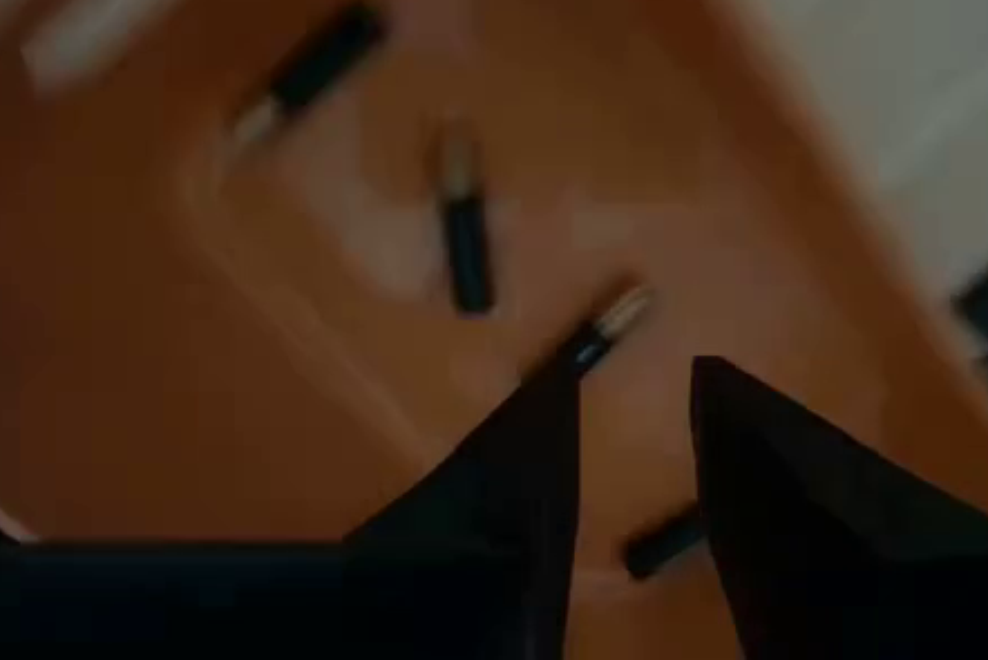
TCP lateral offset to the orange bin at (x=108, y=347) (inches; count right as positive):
-4
